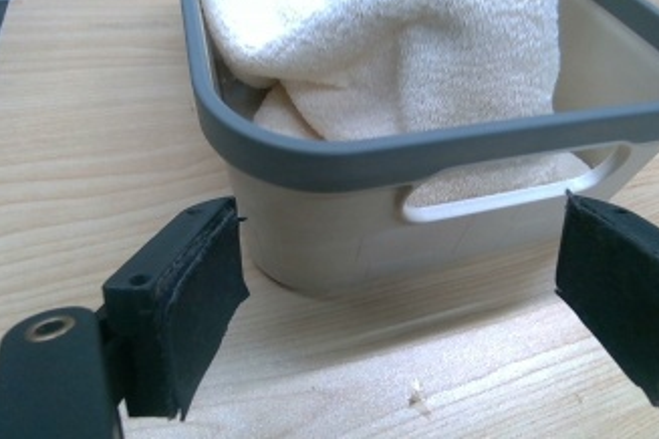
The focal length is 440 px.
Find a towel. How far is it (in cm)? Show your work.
Location: (393, 45)
Edges: (220, 48), (557, 48)
Span in pixels = 557 − 220 = 337 px
True span ≈ 12.8 cm
Depth = focal length × true span / span in pixels = 440 × 12.8 / 337 = 16.7 cm
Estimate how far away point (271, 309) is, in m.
0.177
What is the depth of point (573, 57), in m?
0.228
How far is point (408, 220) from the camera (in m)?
0.145
